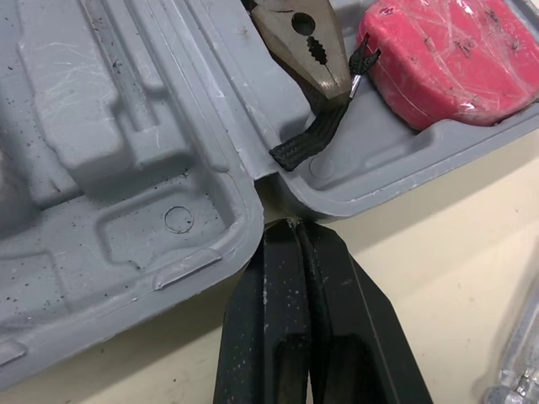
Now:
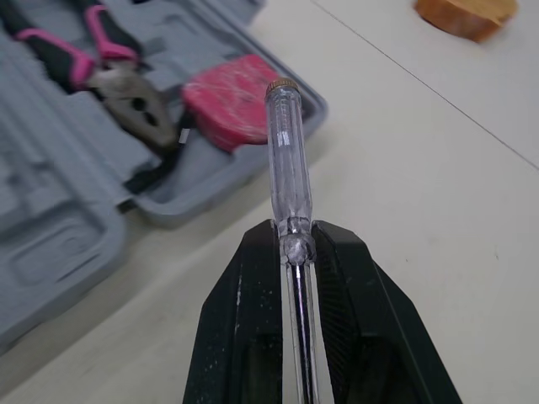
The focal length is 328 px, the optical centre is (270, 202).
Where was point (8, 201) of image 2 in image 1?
[107, 137]
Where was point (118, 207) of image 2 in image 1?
[255, 183]
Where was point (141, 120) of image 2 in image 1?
[302, 50]
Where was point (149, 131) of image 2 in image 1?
[311, 69]
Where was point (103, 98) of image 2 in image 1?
[250, 5]
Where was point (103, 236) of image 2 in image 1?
[230, 227]
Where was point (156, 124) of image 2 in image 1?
[323, 60]
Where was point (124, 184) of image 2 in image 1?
[269, 149]
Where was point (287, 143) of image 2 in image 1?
out of view
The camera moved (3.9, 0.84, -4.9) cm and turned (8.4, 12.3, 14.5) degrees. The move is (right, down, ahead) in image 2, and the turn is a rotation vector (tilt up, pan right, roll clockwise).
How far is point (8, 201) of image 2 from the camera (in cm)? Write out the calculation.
Same point in image 1: (107, 137)
Lens distortion: too large to triangulate
Estimated depth ≈ 11.7 cm
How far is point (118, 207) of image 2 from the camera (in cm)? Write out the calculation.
Same point in image 1: (255, 183)
Lens distortion: small
Without the rotation = (255, 183) rotated by (-8.4, -12.3, -14.5) degrees = (185, 245)
Parallax in x = 185 - 118 = 67 px
Pixels from centre = 185 - 270 = -85 px
Depth = (focal length · move right - pixels from centre · move ahead) / parallax = (328 · 3.9 - (-85) · (-4.9)) / 67 = (1279.2 - 416.5) / 67 = 862.7 / 67 = 12.9 cm
